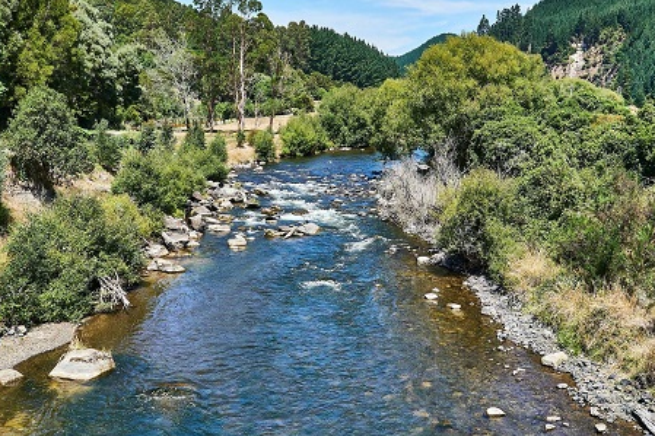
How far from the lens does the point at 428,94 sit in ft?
132

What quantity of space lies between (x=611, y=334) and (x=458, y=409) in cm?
642

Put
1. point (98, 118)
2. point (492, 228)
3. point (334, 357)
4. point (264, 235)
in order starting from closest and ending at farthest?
point (334, 357) → point (492, 228) → point (264, 235) → point (98, 118)

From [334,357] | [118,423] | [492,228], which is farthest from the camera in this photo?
[492,228]

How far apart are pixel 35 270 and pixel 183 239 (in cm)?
1257

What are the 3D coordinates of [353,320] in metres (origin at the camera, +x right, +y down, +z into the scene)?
(1.14, 4.40, 23.47)

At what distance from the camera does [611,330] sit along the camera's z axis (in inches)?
721

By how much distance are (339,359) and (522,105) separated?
29.0 metres

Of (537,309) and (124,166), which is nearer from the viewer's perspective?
(537,309)

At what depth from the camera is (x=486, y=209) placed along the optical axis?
87.0 ft

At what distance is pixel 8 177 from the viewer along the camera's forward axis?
3012 cm

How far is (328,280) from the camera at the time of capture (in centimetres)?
2826

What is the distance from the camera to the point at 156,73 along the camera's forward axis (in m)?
77.2

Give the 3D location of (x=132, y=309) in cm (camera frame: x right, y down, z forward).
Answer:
(-864, 407, 2460)

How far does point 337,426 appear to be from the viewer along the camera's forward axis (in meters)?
15.7

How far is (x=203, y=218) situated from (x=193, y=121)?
1558 inches

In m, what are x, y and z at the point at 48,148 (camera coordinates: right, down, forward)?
(-15.17, -3.82, 30.52)

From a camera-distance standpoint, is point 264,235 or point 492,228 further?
point 264,235

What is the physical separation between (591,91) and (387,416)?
5009 centimetres

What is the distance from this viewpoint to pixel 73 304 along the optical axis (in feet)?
75.1

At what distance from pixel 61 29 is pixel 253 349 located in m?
34.7

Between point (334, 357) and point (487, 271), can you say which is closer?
point (334, 357)

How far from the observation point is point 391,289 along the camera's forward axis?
26.8 meters
